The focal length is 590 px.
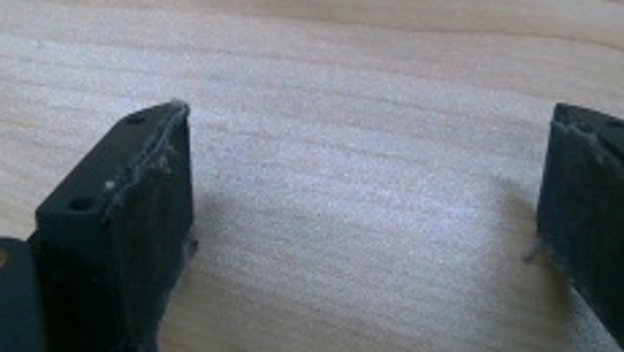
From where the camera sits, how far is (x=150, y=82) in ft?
0.40

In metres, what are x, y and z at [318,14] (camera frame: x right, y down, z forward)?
(0.002, -0.035, 0.127)

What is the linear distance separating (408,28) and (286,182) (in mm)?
44

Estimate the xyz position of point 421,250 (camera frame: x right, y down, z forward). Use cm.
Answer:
(2.0, 1.3, 10.6)

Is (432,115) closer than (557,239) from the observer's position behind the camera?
No

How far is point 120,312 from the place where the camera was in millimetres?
67

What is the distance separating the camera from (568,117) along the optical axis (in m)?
0.09

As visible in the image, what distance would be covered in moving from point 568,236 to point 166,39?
8.7 centimetres

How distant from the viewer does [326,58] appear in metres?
0.12

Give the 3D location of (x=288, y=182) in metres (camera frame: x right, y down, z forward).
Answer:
(-0.004, 0.001, 0.111)

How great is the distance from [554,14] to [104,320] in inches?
4.34

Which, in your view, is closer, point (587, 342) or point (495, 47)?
point (587, 342)

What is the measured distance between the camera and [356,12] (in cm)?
12.7

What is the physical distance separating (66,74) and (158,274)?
2.49 inches

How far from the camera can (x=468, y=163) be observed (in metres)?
0.11

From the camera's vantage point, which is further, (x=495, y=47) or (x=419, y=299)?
(x=495, y=47)

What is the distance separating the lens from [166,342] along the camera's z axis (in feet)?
0.33

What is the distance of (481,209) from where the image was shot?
0.11m

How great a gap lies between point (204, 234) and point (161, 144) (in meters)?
0.03

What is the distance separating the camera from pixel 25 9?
128mm

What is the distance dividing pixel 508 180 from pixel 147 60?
0.251ft
